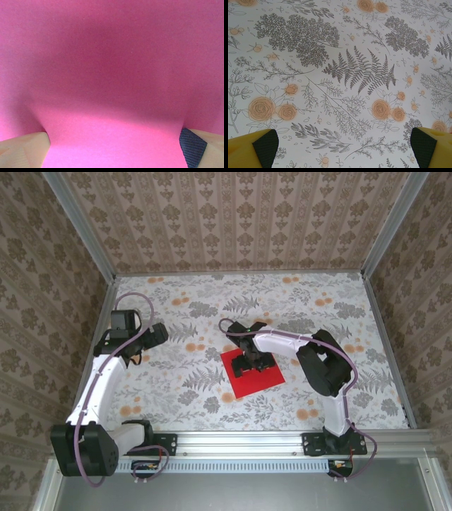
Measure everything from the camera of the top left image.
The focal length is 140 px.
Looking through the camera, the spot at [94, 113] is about 0.083 meters away.
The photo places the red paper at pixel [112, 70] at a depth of 0.071 meters.
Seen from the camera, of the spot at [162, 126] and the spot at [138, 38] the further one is the spot at [162, 126].
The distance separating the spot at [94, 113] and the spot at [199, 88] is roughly 0.063 meters.
